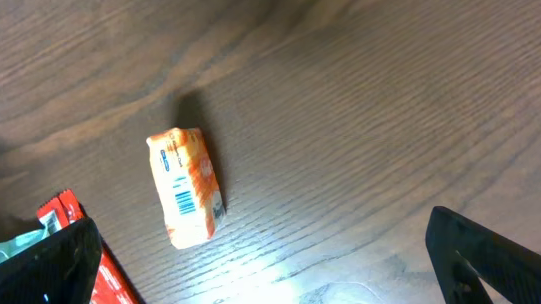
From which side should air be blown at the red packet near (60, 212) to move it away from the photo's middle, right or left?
right

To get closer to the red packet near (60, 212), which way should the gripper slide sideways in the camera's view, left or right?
left

